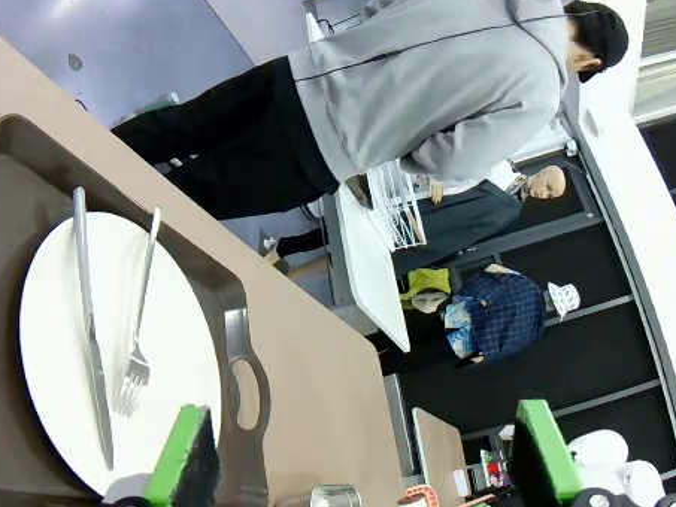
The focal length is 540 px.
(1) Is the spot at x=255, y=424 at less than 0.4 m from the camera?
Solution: No.
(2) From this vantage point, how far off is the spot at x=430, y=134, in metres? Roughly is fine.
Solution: Approx. 1.13 m.
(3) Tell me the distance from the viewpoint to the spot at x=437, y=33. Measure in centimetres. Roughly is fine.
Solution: Approx. 104 cm.
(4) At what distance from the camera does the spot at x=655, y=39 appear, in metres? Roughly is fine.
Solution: Approx. 3.29 m.
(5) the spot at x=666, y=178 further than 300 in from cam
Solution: No.
